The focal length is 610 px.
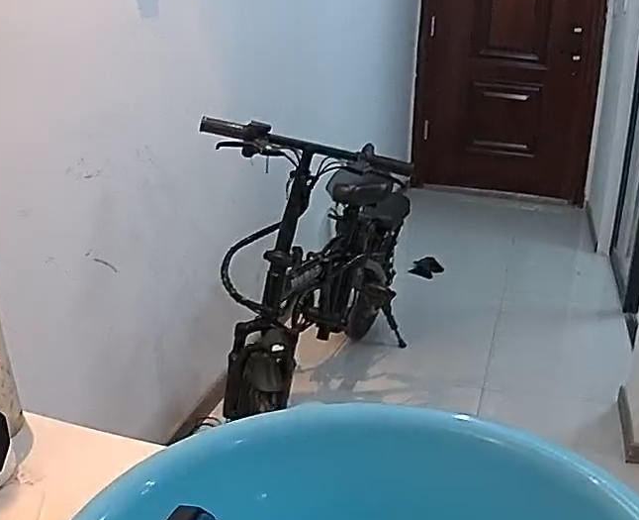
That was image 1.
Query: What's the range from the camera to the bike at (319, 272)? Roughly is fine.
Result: 163 centimeters
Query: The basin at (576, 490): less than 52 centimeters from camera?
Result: Yes
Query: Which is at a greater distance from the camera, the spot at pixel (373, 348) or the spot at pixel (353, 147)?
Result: The spot at pixel (353, 147)
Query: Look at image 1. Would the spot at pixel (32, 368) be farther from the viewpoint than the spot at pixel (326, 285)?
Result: No
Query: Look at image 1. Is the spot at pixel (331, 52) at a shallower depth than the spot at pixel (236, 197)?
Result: No
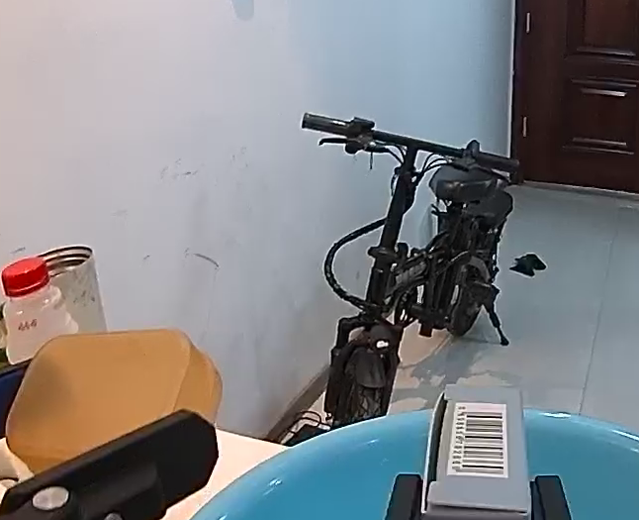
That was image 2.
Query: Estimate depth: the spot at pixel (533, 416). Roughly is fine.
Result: 31 centimeters
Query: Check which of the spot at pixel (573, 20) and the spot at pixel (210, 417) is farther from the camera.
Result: The spot at pixel (573, 20)
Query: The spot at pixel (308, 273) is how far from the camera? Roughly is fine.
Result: 174 centimeters
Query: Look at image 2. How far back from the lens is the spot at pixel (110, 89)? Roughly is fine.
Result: 103 centimeters
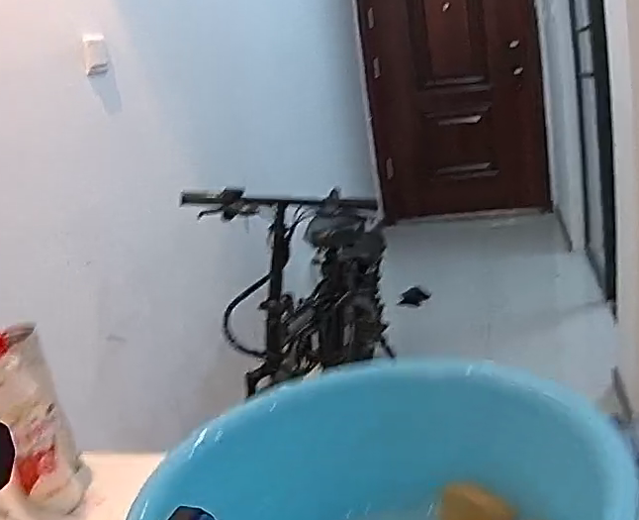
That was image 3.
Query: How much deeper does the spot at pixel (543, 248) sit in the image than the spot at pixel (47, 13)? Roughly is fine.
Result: 208 centimeters
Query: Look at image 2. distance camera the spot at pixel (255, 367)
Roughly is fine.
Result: 155 centimeters
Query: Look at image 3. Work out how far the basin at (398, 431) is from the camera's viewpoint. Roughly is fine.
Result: 45 centimeters
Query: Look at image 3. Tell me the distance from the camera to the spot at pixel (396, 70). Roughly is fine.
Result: 389 centimeters
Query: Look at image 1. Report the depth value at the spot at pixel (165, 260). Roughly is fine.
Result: 152 centimeters
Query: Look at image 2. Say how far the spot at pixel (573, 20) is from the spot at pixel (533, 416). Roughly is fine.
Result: 369 centimeters
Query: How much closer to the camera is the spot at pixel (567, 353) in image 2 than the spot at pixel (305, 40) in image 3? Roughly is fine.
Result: 94 centimeters
